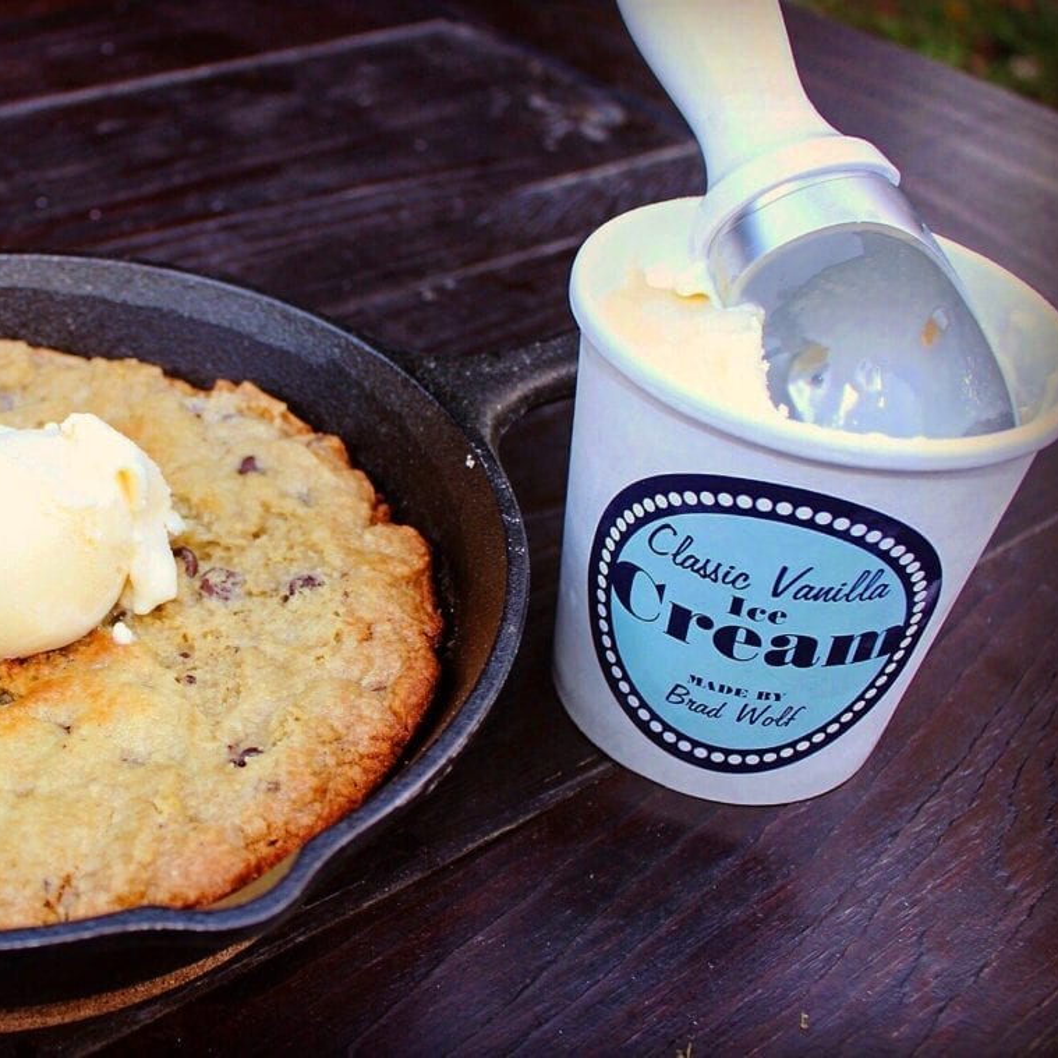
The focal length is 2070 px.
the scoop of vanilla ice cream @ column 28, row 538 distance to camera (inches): 15.1
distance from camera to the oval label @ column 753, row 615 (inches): 14.5
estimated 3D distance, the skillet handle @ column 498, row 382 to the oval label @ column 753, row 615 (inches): 3.0
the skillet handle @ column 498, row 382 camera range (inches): 16.4
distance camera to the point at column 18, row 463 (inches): 15.4
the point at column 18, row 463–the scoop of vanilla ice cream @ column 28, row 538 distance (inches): 0.6
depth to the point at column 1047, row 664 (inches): 16.8
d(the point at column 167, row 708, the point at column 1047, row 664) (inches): 7.3
